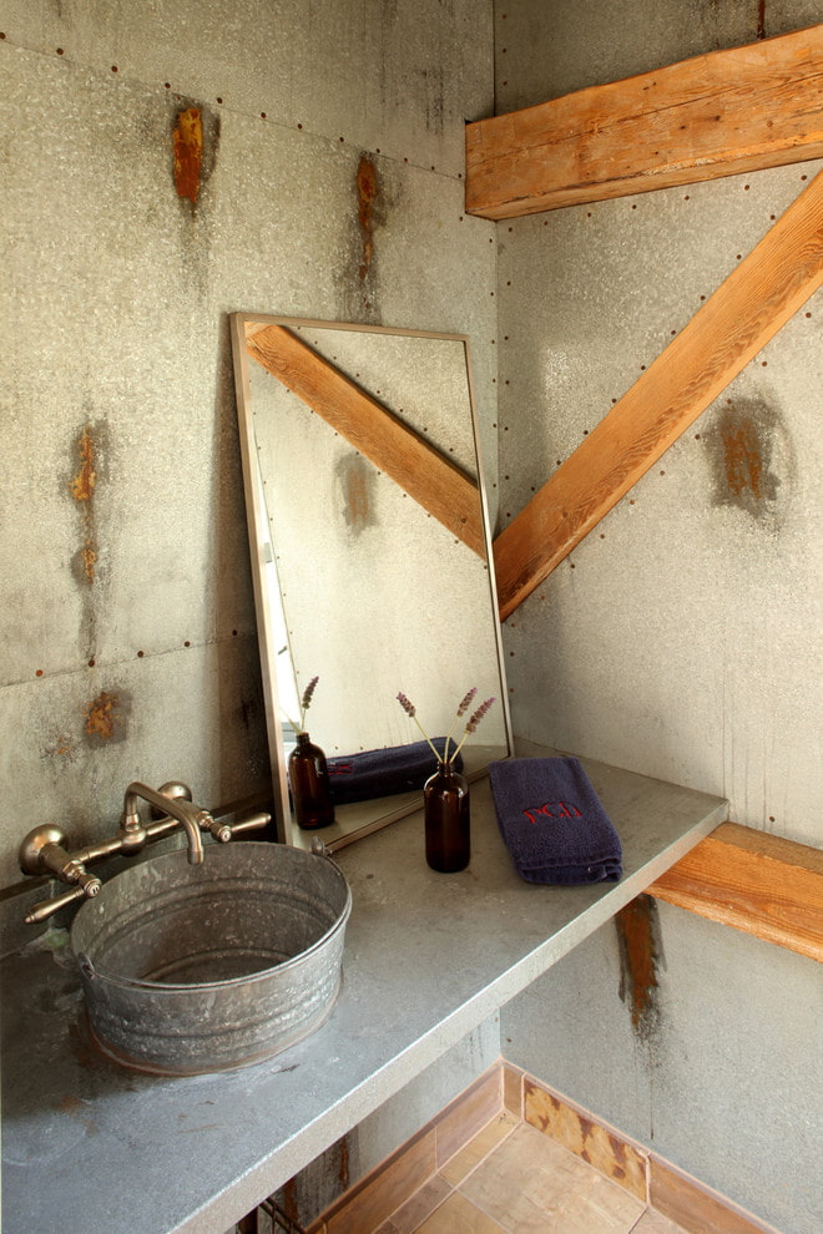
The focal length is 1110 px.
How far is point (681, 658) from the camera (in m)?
1.923
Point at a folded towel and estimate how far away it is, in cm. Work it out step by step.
Position in the image: (554, 822)
Opposite edges: (503, 762), (614, 881)
Apparent span = sqrt((614 - 503)^2 + (881 - 762)^2) = 163 px
Physical span ≈ 25.2 cm
Depth = focal length * physical span / apparent span = 1110 * 25.2 / 163 = 171.6 cm
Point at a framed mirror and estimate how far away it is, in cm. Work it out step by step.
Position in the image: (367, 549)
Opposite edges: (344, 324), (393, 818)
Apparent span = sqrt((393 - 344)^2 + (818 - 324)^2) = 496 px
Physical span ≈ 82.5 cm
Depth = focal length * physical span / apparent span = 1110 * 82.5 / 496 = 184.6 cm
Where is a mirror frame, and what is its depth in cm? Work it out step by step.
Position in the image: (259, 567)
Opposite edges: (316, 320), (346, 844)
Apparent span = sqrt((346 - 316)^2 + (844 - 320)^2) = 525 px
Physical span ≈ 80.4 cm
Depth = focal length * physical span / apparent span = 1110 * 80.4 / 525 = 170.0 cm
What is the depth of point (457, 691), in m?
1.990
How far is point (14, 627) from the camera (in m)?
1.481
